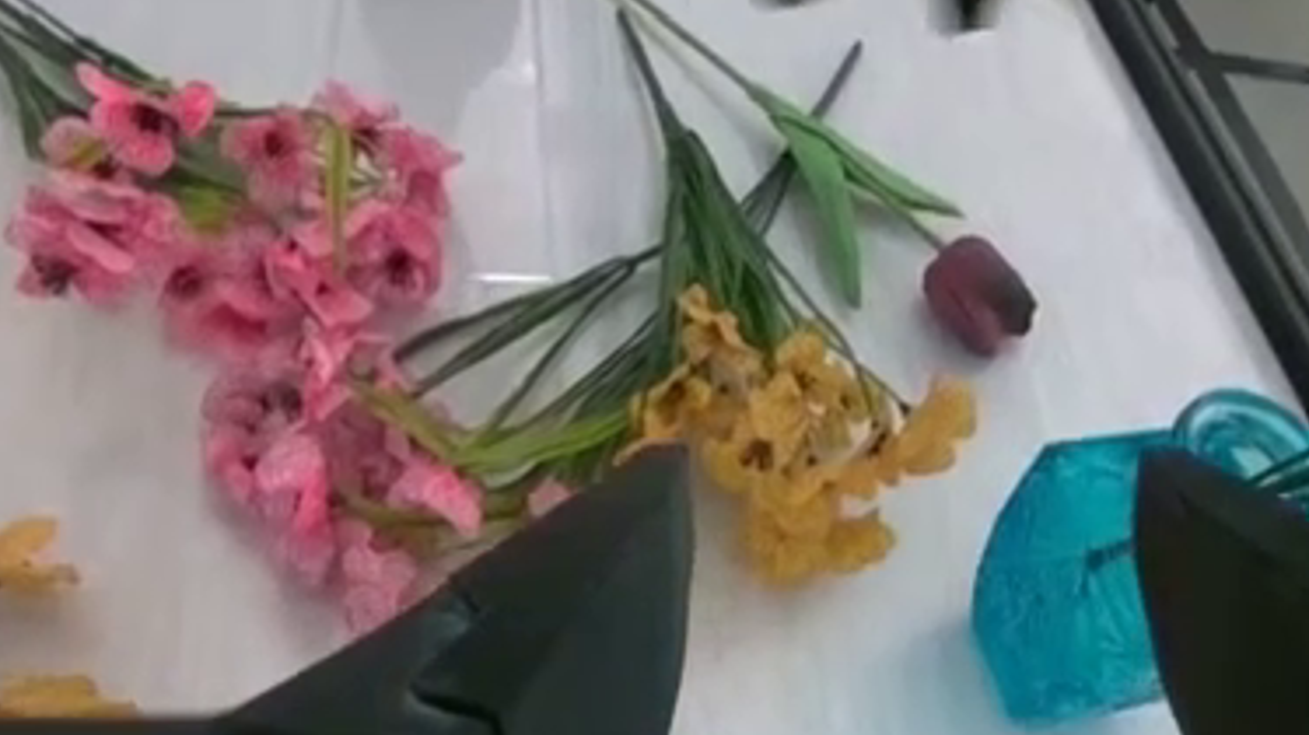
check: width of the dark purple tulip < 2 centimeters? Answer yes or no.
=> No
